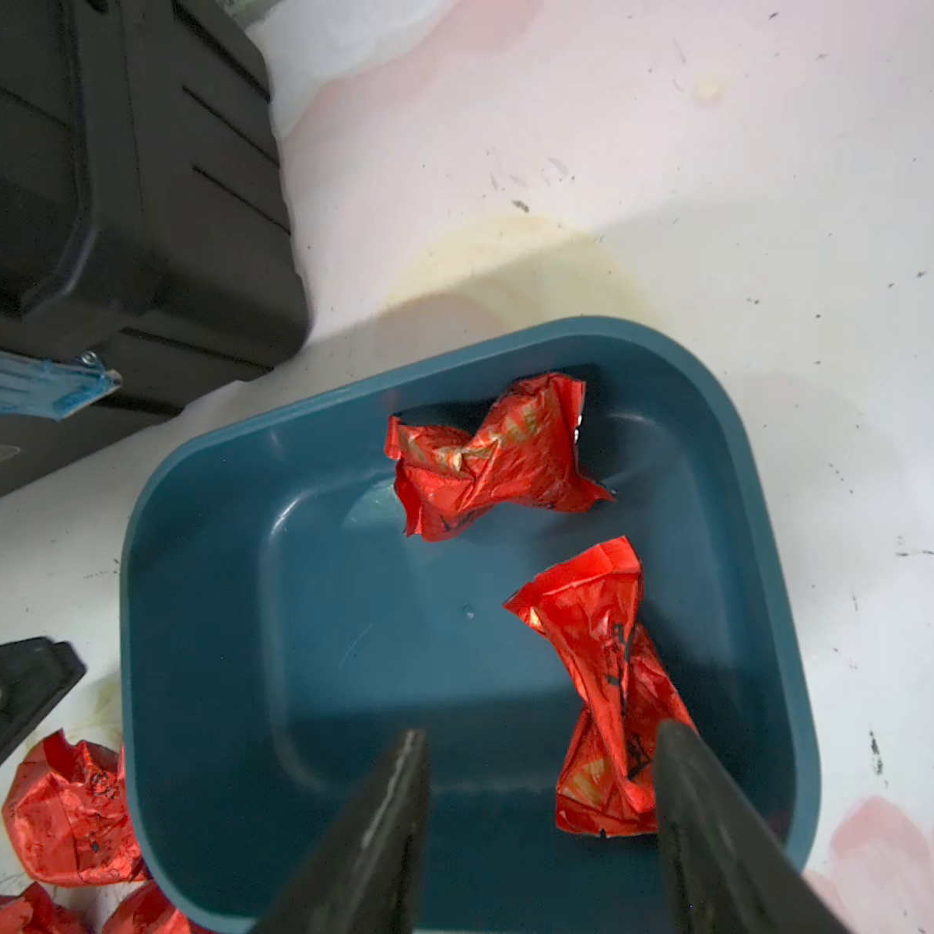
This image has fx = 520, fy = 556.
- Left or right: which lateral move takes the gripper away from the black toolbox at x=39, y=203?
(1) right
(2) left
- (1)
- To get to the red tea bags at x=500, y=458, what vertical direction in the photo does the black toolbox at x=39, y=203 need to move in?
(1) down
(2) up
- (1)
- Advancing 14 centimeters: do the gripper fingertips stop short of the black toolbox at x=39, y=203?
(1) No
(2) Yes
- (1)
- hey, is the red tea bags at x=500, y=458 to the right of the gripper right now?
(1) No
(2) Yes
- (1)
